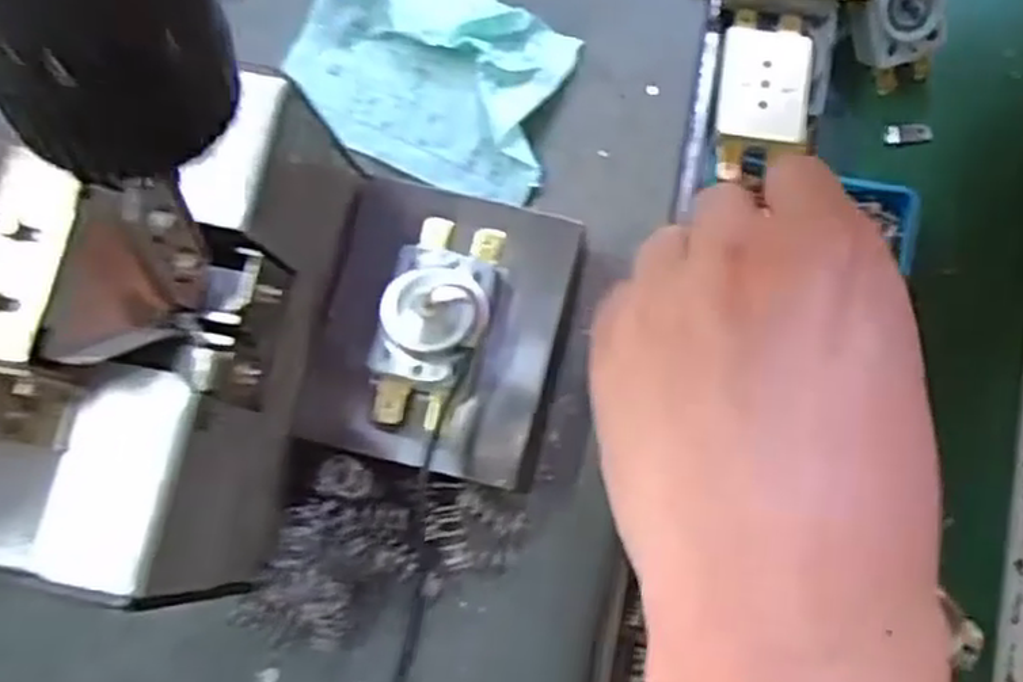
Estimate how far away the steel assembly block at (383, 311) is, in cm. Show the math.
Opposite edges: (475, 198), (407, 466)
Actual size: about 8.3 cm
Size in the image = sqrt((475 - 407)^2 + (466 - 198)^2) = 276 px
Focal length: about 920 px
Distance = focal length * actual size / size in the image = 920 * 8.3 / 276 = 27.7 cm
